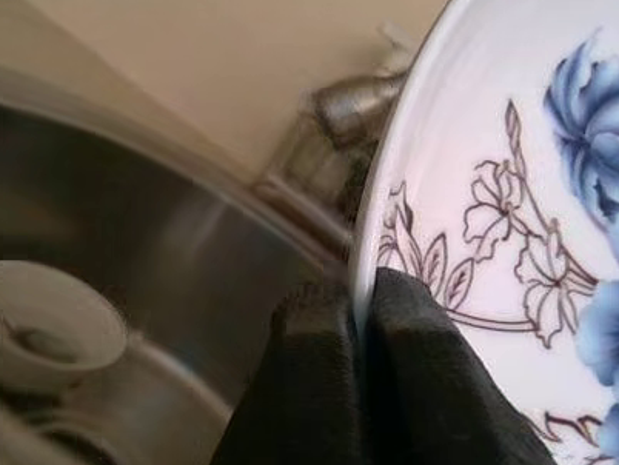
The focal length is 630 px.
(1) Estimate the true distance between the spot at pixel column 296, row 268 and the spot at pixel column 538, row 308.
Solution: 42 cm.
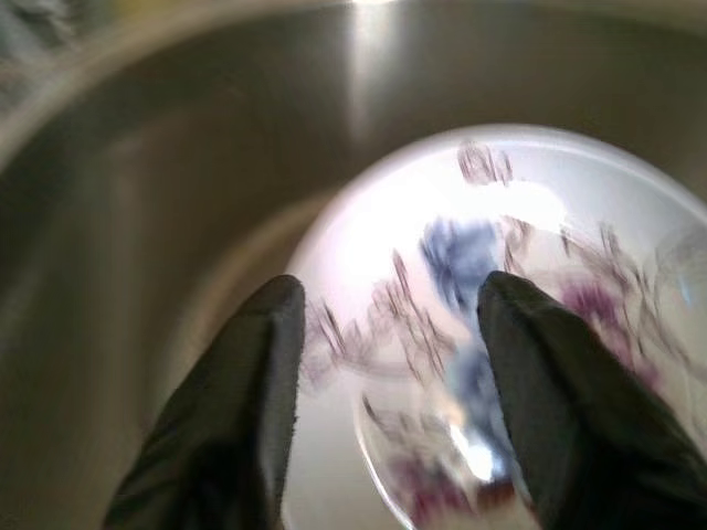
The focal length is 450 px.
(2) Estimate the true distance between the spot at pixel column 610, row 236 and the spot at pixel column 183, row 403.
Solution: 17 cm.
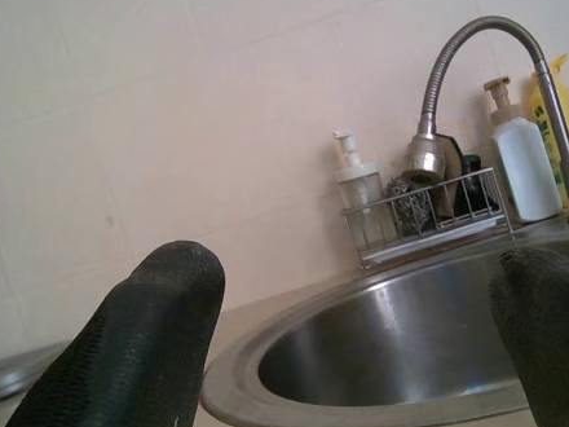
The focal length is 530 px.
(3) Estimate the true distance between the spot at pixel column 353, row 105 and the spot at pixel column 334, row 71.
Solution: 6 cm.
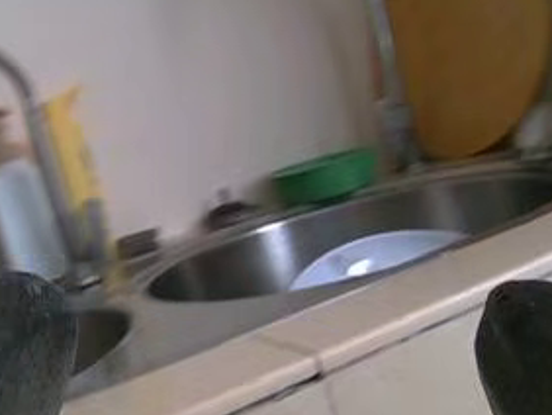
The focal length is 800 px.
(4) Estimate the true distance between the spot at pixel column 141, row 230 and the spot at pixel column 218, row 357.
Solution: 54 cm.
